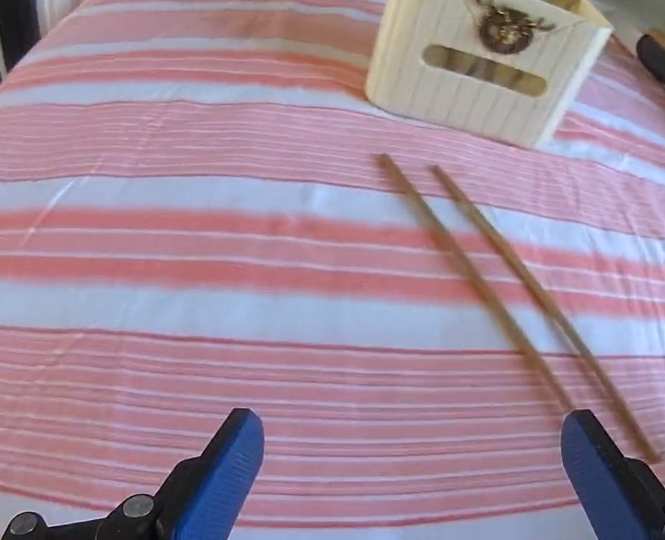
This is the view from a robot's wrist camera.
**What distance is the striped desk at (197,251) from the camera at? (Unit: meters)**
Around 0.227 m.

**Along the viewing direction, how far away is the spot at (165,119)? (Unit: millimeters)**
290 mm from the camera.

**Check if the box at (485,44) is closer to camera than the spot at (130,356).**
Nope.

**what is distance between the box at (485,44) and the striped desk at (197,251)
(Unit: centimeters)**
That's roughly 23.0 cm.

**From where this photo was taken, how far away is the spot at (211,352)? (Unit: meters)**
About 0.195 m.

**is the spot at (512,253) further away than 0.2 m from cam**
Yep.

